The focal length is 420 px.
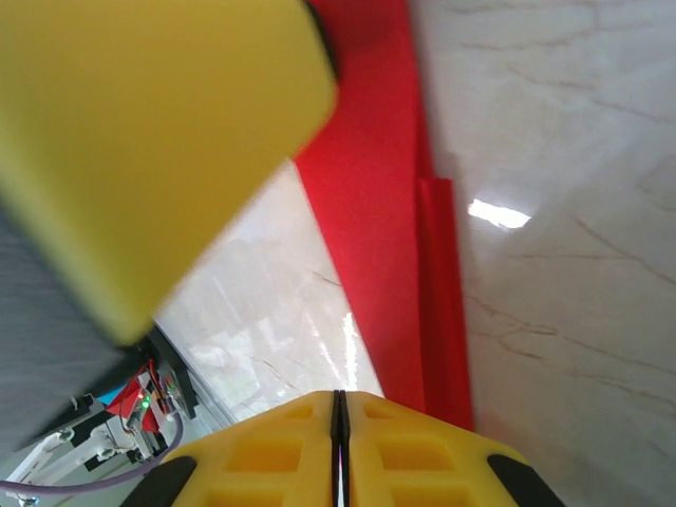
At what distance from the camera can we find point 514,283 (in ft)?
0.211

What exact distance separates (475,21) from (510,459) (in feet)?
0.200

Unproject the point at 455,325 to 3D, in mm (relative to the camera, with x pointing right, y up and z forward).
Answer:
(22, -13, 76)

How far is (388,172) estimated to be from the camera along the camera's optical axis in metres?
0.073

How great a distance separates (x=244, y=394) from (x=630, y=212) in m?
0.208

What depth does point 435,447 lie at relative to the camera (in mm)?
67

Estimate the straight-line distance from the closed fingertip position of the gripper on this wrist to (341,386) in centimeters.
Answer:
3.3

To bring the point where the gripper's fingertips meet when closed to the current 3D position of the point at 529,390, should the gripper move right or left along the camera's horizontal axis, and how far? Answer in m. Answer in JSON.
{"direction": "right", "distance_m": 0.032}

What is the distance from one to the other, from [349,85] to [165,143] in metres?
0.042

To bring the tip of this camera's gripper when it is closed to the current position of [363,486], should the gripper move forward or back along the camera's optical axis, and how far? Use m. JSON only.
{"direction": "back", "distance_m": 0.038}

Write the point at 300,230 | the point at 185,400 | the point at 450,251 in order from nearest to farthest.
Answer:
the point at 450,251, the point at 300,230, the point at 185,400

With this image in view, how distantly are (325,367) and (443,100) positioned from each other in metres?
0.091

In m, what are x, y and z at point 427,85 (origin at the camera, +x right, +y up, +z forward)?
(0.014, 0.026, 0.063)

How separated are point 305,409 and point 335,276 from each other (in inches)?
1.39

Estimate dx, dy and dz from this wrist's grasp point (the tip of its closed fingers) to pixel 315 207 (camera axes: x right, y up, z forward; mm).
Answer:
(-6, 46, 1)

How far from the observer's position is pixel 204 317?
22.5cm

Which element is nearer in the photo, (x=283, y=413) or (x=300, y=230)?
(x=283, y=413)

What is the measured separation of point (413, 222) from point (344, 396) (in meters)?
0.038

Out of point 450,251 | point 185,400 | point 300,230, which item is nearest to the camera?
point 450,251

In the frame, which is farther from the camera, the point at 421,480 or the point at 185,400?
the point at 185,400

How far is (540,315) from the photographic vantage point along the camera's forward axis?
63mm

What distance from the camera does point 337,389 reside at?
0.129 meters

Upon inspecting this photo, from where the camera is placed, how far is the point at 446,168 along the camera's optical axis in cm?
6.6

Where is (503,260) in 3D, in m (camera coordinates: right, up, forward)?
(0.026, -0.001, 0.064)

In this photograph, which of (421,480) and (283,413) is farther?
(283,413)

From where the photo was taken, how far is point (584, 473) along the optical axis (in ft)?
0.223

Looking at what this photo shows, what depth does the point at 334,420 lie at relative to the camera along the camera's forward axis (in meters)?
0.077
